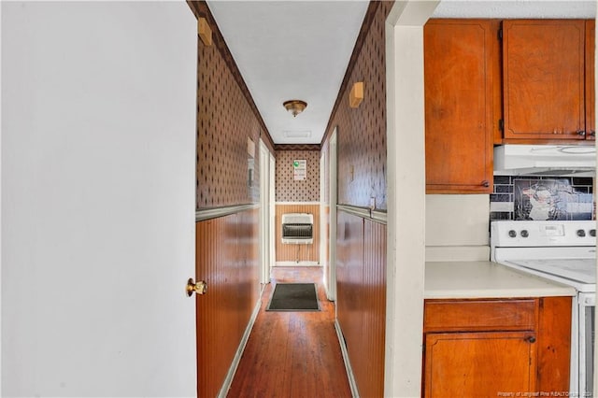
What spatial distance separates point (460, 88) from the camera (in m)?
1.42

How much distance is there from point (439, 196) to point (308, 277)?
3084 millimetres

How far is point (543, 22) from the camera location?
1471mm

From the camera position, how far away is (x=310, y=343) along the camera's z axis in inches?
98.8

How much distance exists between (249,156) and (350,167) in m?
1.08

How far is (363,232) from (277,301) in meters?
2.11

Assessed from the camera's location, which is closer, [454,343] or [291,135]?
[454,343]

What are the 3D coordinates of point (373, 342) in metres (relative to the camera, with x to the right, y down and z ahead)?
(0.37, 0.71, 1.45)

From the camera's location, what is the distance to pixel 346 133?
2.36 metres

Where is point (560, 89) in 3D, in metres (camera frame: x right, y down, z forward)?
(1.32, -0.56, 1.48)

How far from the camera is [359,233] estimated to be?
186 centimetres

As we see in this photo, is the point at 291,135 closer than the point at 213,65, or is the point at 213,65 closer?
the point at 213,65

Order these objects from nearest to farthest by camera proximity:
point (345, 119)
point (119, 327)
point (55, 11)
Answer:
1. point (55, 11)
2. point (119, 327)
3. point (345, 119)

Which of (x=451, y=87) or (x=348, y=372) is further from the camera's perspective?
(x=348, y=372)

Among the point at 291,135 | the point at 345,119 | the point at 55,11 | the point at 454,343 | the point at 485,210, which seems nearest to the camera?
the point at 55,11

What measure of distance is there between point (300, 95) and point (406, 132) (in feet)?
5.89

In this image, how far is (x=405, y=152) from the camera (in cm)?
108

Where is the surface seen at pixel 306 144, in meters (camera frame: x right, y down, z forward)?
(0.14, -0.95, 5.08)

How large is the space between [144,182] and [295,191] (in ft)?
14.8

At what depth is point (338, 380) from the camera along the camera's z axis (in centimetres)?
201

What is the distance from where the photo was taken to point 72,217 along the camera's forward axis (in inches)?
19.5

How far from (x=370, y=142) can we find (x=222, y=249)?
3.47ft

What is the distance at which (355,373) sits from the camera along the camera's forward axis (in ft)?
6.07
